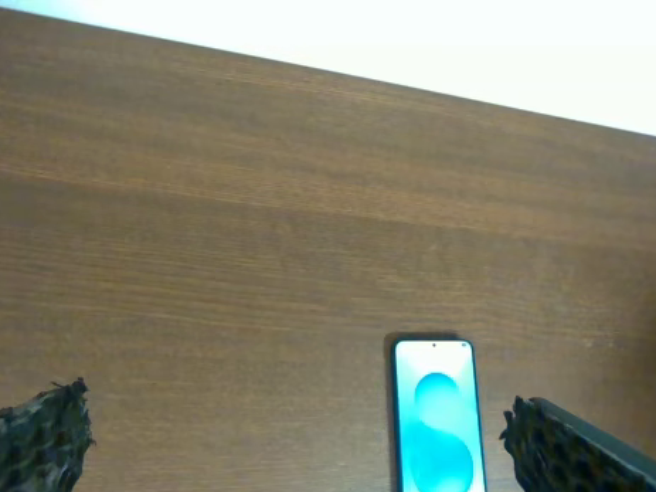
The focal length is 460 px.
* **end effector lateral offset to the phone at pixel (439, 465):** 10.8 centimeters to the right.
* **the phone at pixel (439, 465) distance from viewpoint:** 37.1 centimeters.
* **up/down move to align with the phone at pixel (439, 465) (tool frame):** 24.3 centimeters down.
